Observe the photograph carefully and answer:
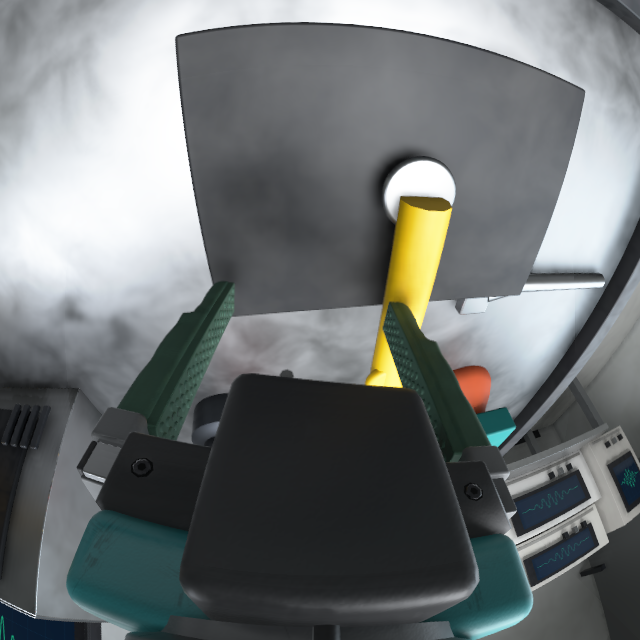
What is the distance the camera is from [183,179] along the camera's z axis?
0.587 feet

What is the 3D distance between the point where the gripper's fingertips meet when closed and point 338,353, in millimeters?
149

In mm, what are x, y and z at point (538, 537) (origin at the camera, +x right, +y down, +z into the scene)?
(1140, 1135, 1153)

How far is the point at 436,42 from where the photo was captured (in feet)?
0.333

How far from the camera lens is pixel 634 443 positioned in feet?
5.496

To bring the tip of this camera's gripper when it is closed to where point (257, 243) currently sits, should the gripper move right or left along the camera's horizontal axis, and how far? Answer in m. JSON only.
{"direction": "left", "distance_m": 0.028}

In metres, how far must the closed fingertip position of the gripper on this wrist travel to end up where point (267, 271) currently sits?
0.033

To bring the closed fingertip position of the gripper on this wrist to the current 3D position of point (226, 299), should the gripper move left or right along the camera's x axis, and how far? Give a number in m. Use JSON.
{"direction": "left", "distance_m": 0.039}

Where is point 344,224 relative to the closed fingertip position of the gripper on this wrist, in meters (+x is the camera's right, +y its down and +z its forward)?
(0.018, -0.042, -0.005)

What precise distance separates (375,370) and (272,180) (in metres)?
0.137

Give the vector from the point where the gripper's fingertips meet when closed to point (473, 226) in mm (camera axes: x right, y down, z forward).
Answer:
(96, -48, 4)

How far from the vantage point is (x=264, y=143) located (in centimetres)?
13.0

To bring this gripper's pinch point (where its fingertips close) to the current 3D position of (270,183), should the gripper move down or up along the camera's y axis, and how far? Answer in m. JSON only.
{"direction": "up", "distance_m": 0.057}

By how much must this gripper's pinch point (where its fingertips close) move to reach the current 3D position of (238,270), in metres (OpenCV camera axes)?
(-0.040, -0.020, 0.006)

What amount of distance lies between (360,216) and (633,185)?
0.322m

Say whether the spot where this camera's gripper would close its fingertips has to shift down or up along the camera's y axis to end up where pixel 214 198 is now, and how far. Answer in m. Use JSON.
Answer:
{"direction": "up", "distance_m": 0.051}

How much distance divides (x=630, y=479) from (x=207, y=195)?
2401 millimetres

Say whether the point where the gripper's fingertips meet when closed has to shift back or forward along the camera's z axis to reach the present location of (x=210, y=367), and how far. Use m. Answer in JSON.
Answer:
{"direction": "forward", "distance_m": 0.132}

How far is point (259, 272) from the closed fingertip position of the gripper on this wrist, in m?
0.036

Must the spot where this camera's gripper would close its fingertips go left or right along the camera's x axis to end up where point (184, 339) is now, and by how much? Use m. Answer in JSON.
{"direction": "left", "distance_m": 0.043}
